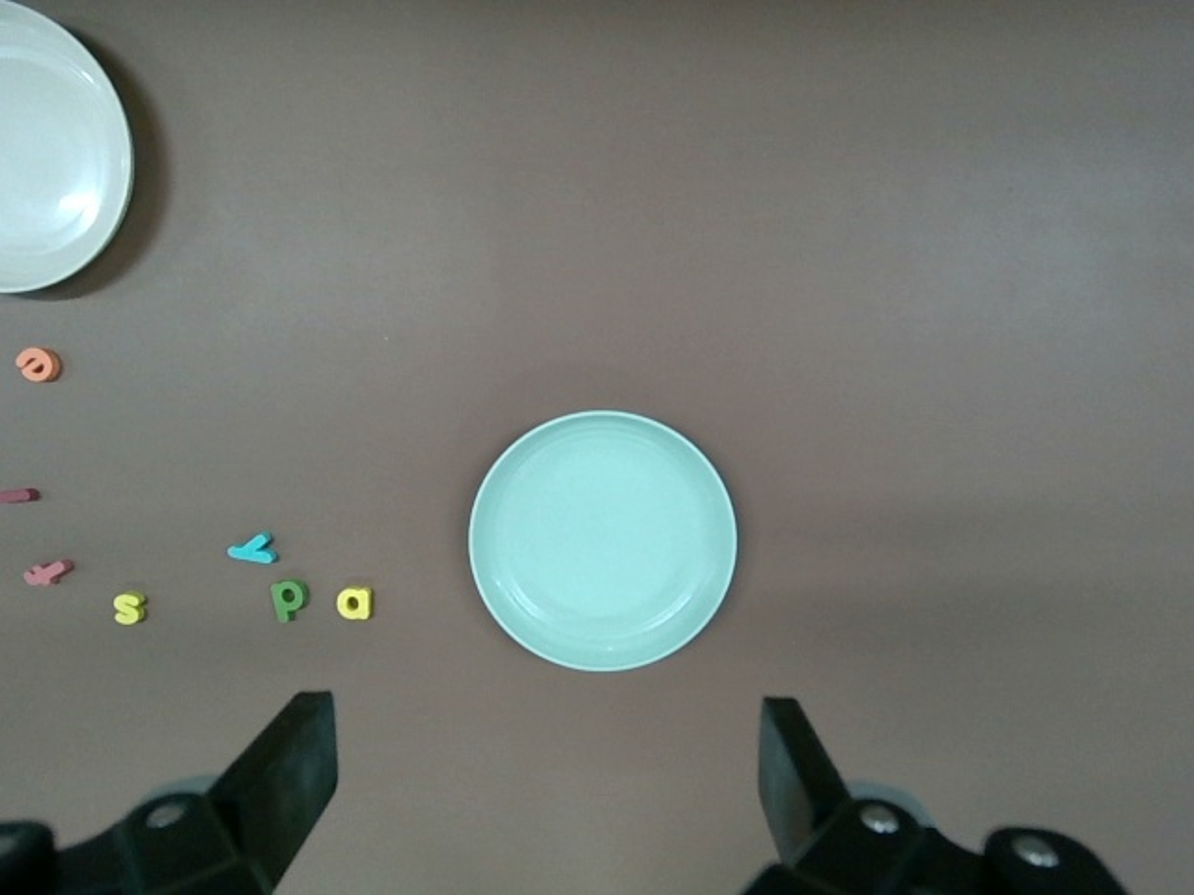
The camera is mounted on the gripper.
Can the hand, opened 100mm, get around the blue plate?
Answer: no
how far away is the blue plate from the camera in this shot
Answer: 556mm
